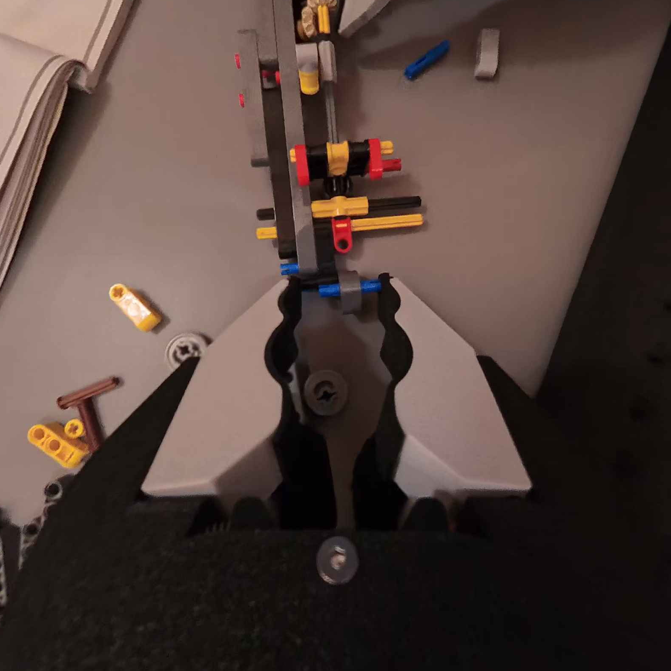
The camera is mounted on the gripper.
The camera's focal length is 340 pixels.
From where this photo was taken, how far away is the spot at (512,312), in centimeters? Round it. Return JSON. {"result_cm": 15}
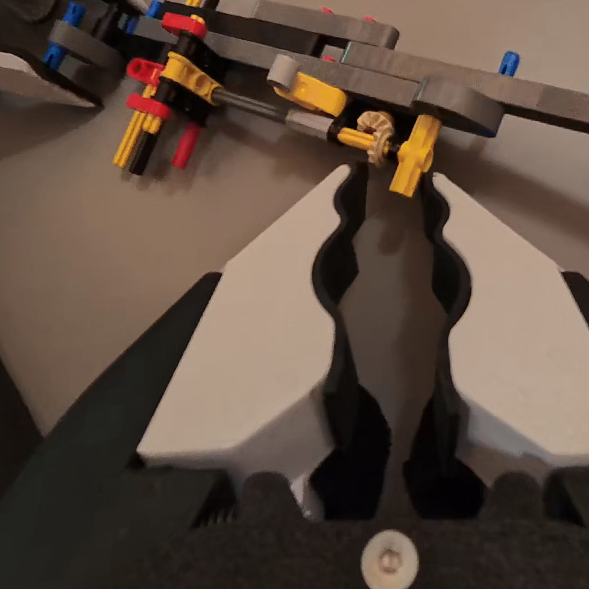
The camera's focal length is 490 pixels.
From where this photo was taken, how far away is the spot at (401,498), in centimeters? Round it. Return JSON. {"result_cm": 15}
